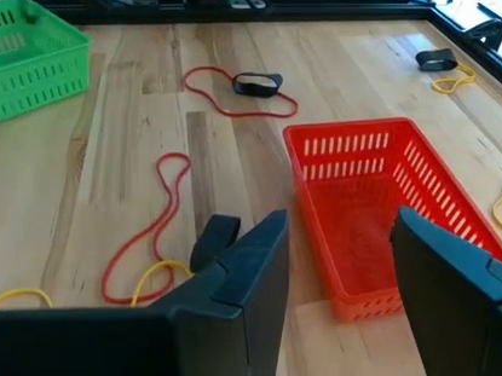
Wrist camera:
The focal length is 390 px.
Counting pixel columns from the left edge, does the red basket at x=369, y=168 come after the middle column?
yes
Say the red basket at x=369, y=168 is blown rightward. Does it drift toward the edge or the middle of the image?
the edge
